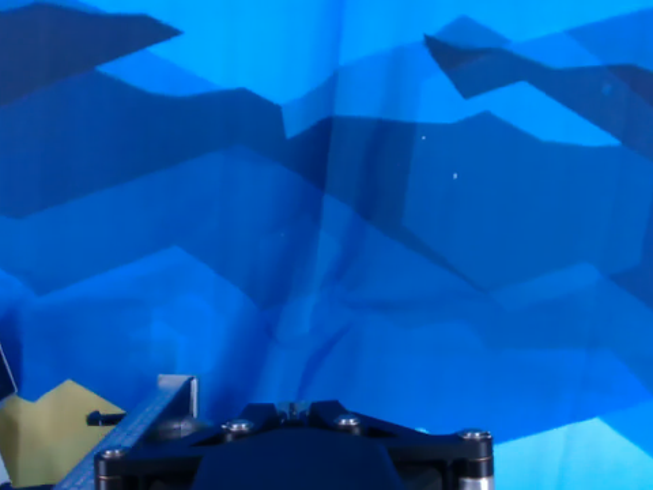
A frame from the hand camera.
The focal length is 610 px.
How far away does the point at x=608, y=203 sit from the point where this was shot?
0.429 meters.
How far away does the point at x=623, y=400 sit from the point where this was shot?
0.440 meters.
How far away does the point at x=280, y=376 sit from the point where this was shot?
0.436 meters.
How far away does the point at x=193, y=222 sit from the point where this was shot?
0.426 meters.
